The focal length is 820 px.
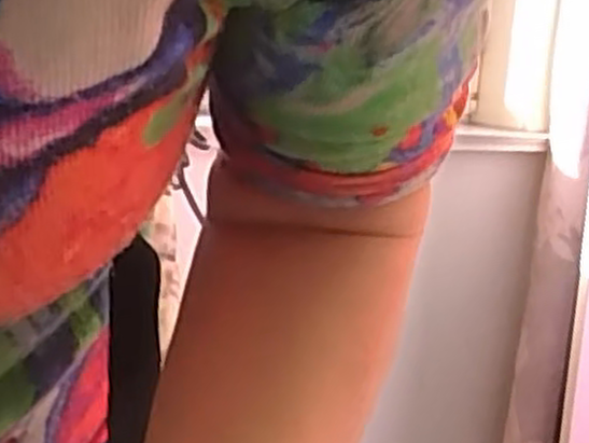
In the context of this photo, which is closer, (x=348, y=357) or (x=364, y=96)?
(x=364, y=96)

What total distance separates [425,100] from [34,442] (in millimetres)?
252

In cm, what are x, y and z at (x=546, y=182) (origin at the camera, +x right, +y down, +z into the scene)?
(39.9, -6.2, 125.1)

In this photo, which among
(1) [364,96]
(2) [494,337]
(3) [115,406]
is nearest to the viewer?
(1) [364,96]

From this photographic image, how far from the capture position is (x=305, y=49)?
246mm

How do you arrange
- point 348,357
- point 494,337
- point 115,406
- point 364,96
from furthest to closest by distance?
point 494,337
point 115,406
point 348,357
point 364,96

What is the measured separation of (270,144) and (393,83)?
54 millimetres

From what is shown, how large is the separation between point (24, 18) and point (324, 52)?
0.09 meters

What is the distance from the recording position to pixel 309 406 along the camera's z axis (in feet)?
0.97

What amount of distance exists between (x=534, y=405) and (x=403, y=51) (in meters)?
1.13

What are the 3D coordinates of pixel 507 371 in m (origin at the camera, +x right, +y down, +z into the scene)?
(0.354, 0.250, 1.322)

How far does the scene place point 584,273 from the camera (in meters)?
1.00

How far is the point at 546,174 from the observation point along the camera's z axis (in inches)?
49.24

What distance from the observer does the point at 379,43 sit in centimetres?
24.4

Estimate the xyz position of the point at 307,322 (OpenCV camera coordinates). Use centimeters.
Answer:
(0.6, 3.8, 31.0)

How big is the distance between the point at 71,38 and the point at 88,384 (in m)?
0.28

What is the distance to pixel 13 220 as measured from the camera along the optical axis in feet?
0.71

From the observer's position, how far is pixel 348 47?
0.24m

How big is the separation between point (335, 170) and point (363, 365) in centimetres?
7.4

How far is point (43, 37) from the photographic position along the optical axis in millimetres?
179

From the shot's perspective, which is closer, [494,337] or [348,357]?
[348,357]

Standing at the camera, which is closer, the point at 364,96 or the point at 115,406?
the point at 364,96

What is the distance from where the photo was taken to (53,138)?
0.657 feet
